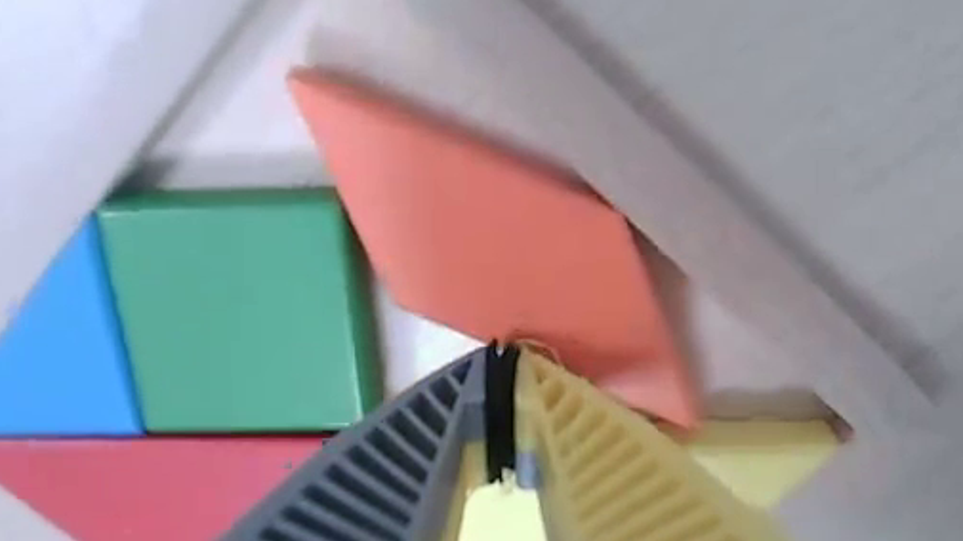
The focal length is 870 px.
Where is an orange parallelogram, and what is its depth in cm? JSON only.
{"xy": [500, 246], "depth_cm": 12.3}
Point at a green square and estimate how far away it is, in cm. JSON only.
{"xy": [239, 309], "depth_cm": 12.6}
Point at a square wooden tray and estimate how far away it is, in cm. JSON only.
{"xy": [586, 149], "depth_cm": 12.2}
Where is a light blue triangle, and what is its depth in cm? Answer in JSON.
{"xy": [52, 359], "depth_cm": 13.0}
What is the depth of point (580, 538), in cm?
9.1
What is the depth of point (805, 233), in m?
0.12
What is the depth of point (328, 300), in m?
0.12
